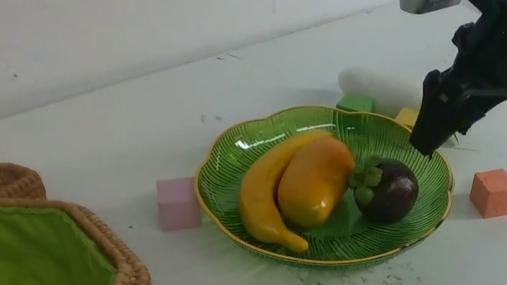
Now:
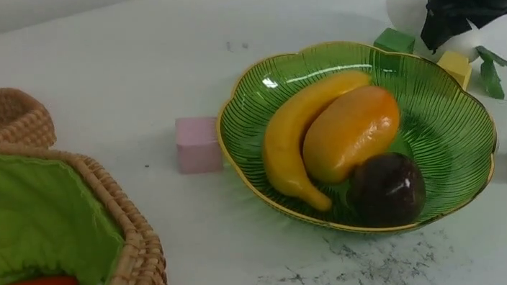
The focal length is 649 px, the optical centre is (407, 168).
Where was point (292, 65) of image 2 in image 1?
[262, 129]
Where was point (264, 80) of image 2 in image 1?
[236, 142]
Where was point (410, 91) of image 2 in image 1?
[372, 146]
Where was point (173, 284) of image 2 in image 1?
out of view
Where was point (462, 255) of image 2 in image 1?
[429, 284]
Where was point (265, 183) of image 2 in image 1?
[243, 232]
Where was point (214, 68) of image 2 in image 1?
[191, 139]
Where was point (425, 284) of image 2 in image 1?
out of view
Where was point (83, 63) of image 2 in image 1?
[69, 142]
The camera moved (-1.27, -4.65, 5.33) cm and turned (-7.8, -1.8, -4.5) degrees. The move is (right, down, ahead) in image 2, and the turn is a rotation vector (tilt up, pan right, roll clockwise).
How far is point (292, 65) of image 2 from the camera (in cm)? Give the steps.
Same point in image 1: (262, 129)
Lens distortion: small
Without the rotation = (262, 129) rotated by (7.8, 1.8, 4.5) degrees = (288, 29)
Shift in y = 29 - 65 = -36 px
Pixels from centre = 29 - 168 = -139 px
Depth = (focal length * move down - pixels from centre * move ahead) / shift = (649 * (-4.65) - (-139) * 5.33) / (-36) = (-3017.85 - (-740.87)) / (-36) = -2276.98 / (-36) = 63.2 cm
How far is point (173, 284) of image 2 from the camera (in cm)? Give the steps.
Same point in image 1: out of view, so can't triangulate
Depth ~ 48.7 cm
